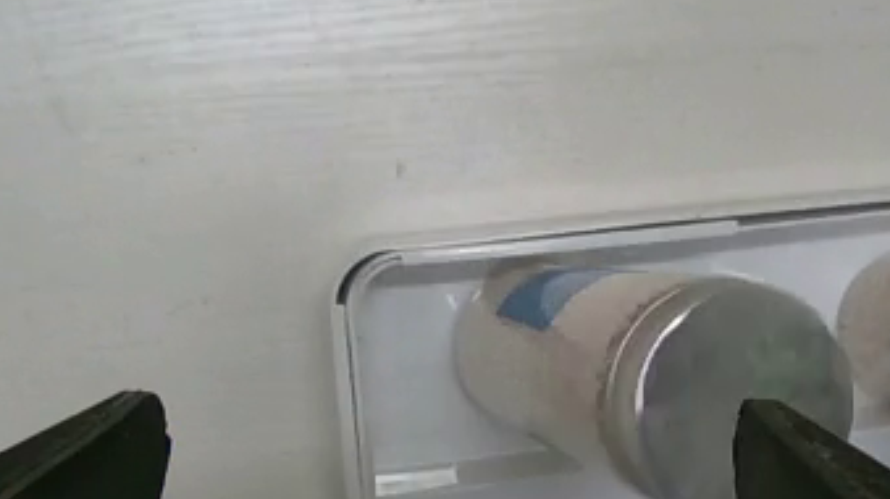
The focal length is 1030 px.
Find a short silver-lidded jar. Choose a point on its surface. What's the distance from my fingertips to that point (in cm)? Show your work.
Where the fingertips would meet: pixel (444, 420), depth ≈ 14.9 cm
Short silver-lidded jar: pixel (620, 366), depth ≈ 23.6 cm
Ahead = object depth - fingertip depth = 23.6 - 14.9 = 8.7 cm
Right of the fingertips ≈ 3.7 cm
Down from the fingertips ≈ -0.3 cm
Straight-line distance = sqrt(ahead^2 + right^2 + down^2) = sqrt(8.7^2 + 3.7^2 + (-0.3)^2) = 9.5 cm
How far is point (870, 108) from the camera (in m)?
0.40
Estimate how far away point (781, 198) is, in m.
0.40
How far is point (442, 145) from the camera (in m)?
0.38
